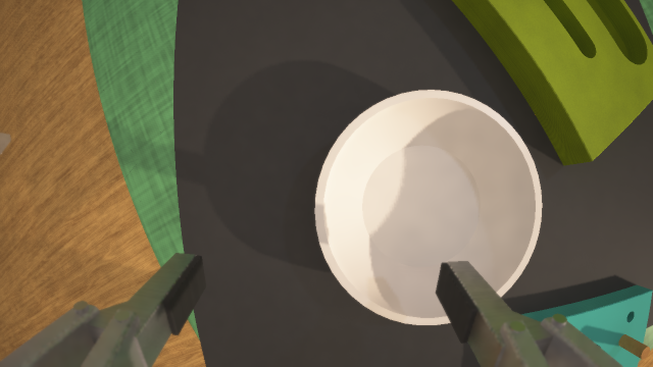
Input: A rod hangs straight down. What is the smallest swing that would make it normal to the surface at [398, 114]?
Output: roughly 70 deg
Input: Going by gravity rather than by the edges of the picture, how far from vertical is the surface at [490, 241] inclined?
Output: roughly 40 deg
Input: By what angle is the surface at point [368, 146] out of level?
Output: roughly 55 deg
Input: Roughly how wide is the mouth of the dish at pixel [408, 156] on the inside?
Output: roughly 0.099 m
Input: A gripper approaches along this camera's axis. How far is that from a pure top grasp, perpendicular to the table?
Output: roughly 6 deg
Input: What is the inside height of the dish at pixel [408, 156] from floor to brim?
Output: roughly 0.032 m
